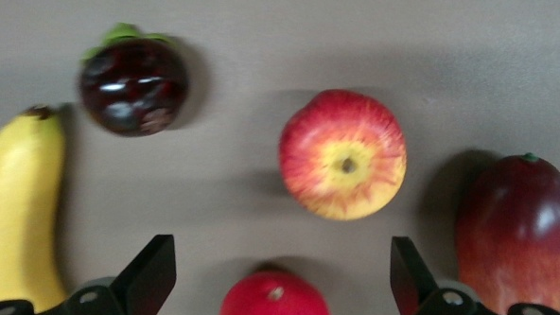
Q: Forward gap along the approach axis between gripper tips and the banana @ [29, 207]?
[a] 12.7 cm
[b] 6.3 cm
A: [b] 6.3 cm
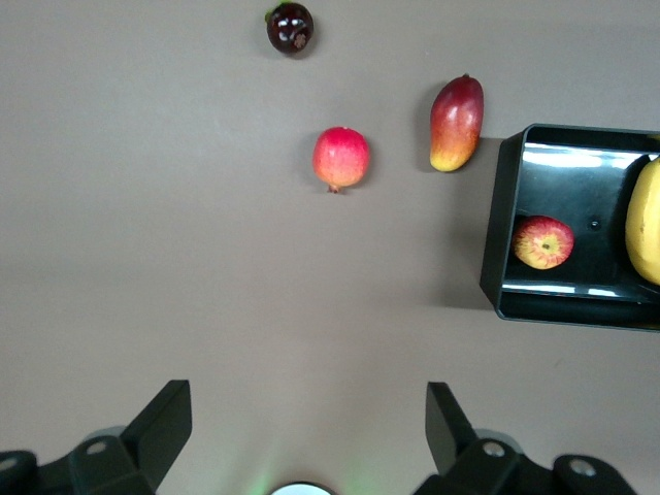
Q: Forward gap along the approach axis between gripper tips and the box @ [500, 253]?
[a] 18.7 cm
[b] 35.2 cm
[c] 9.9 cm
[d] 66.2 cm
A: [b] 35.2 cm
